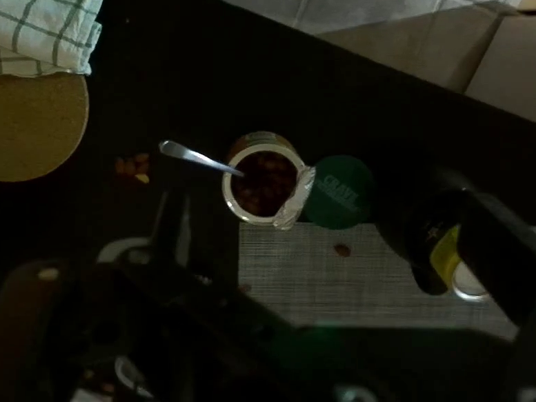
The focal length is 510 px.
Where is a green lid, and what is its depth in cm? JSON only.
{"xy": [337, 191], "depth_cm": 56.4}
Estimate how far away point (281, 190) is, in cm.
52.4
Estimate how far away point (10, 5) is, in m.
0.48
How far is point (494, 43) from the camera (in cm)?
123.6
